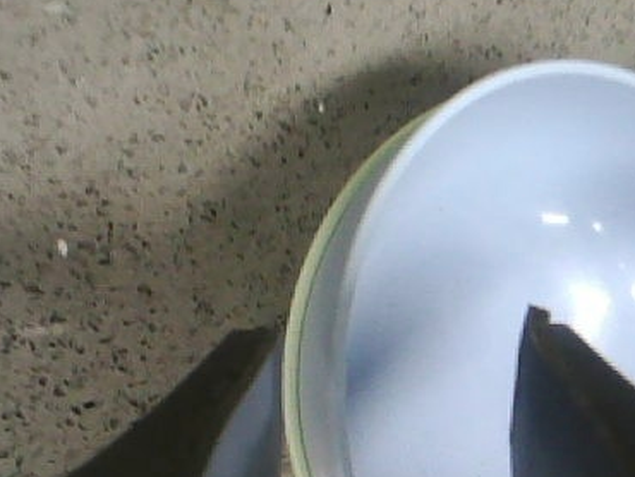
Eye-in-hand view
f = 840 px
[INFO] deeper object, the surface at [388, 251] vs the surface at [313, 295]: The surface at [388, 251]
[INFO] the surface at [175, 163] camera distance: 22.9 centimetres
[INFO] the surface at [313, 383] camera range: 16.0 centimetres
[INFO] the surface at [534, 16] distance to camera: 25.7 centimetres
